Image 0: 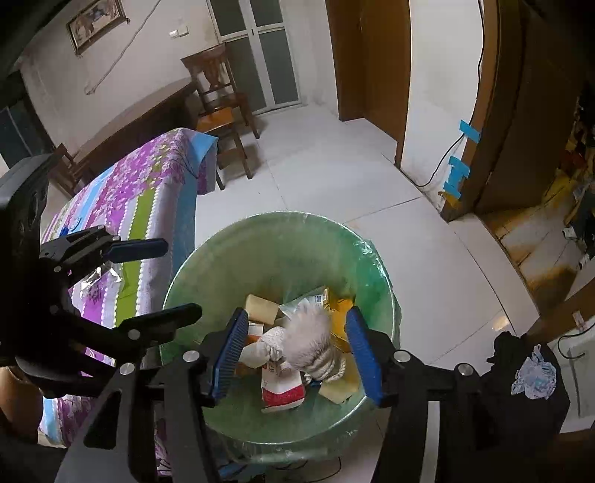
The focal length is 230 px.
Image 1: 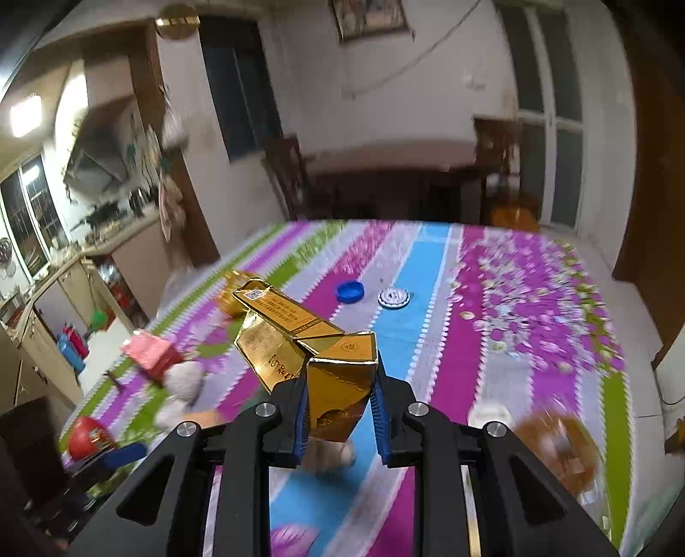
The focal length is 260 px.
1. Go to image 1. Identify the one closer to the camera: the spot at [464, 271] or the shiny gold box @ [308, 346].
the shiny gold box @ [308, 346]
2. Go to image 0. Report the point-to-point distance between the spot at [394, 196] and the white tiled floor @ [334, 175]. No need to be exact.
roughly 418 mm
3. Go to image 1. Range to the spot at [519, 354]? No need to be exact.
roughly 233 mm
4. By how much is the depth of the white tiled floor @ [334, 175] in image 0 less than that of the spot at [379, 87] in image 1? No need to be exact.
222 mm
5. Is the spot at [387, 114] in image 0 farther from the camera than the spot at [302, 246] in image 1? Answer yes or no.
yes
